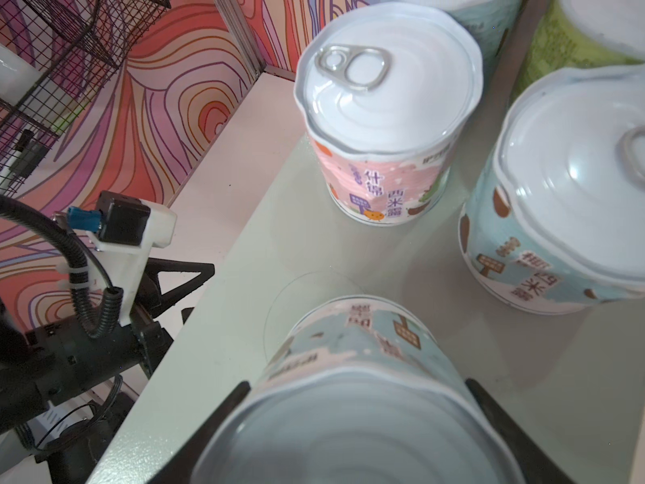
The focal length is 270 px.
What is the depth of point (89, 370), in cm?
20.7
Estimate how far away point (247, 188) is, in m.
0.605
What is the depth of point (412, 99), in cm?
10.5
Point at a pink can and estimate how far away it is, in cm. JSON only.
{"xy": [383, 113], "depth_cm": 10.5}
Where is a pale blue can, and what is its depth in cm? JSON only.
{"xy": [600, 200], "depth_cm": 8.3}
